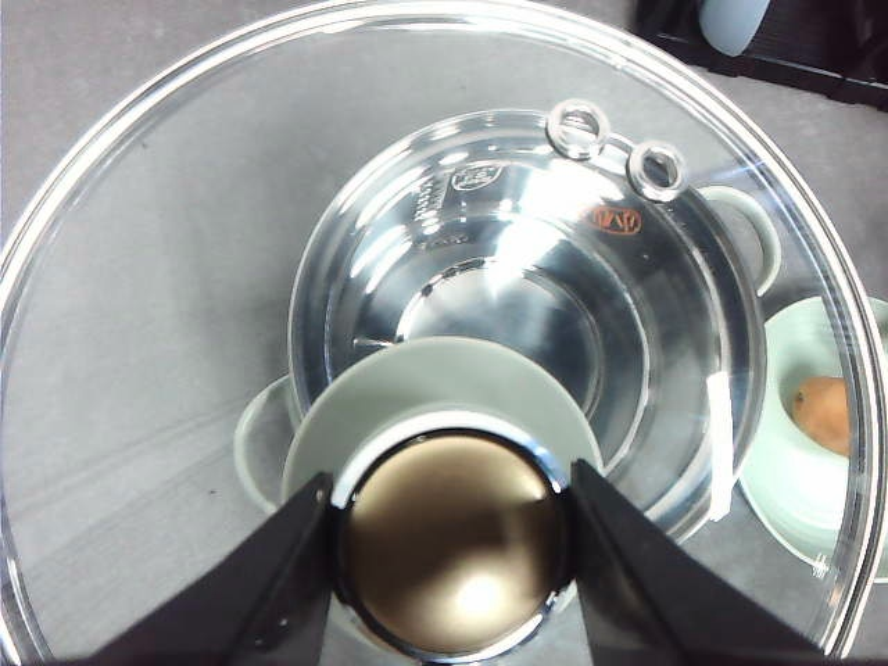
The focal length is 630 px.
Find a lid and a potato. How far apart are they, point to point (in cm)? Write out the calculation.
Lid: pixel (153, 257), depth: about 43.5 cm
Potato: pixel (822, 398), depth: about 43.7 cm
Offset across the image: about 47.1 cm
Depth offset = 43.7 - 43.5 = 0.2 cm
Straight-line distance = sqrt(offset across the image^2 + depth offset^2) = sqrt(47.1^2 + 0.2^2) = 47.1 cm
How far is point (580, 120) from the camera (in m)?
0.161
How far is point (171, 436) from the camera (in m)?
0.413
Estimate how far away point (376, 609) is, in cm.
10.4
